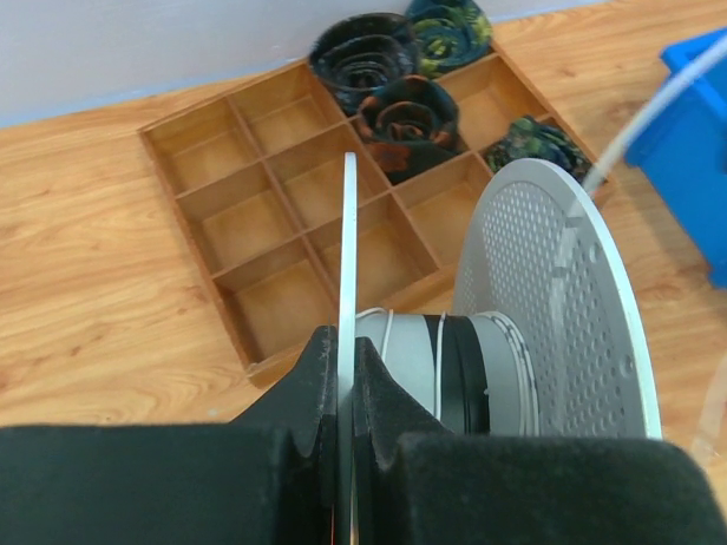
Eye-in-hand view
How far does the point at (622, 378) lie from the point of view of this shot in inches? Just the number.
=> 5
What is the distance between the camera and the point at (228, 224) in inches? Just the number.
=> 19
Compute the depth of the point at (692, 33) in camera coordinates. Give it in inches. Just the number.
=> 22
